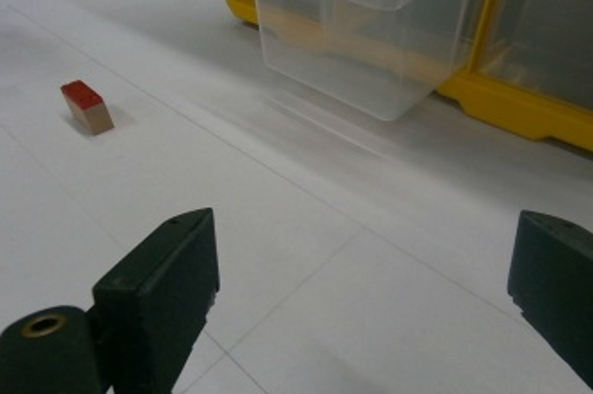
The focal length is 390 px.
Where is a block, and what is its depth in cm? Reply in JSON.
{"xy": [86, 103], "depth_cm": 24.9}
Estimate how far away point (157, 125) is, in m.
0.274
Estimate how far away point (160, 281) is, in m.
0.068
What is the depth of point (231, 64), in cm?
33.6
